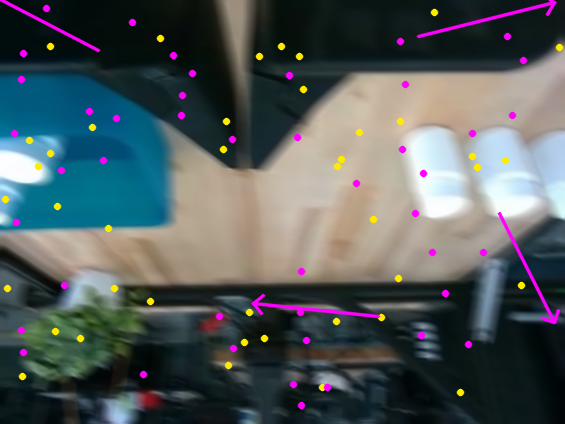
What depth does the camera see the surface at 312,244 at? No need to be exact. ~22 in
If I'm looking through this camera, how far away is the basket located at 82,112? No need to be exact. ~10 in
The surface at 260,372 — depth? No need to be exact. ~25 in
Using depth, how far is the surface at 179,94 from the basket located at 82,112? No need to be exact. ~8 in
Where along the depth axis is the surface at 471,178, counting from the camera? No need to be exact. ~16 in
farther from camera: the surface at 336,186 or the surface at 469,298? the surface at 469,298
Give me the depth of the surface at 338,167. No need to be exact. ~15 in
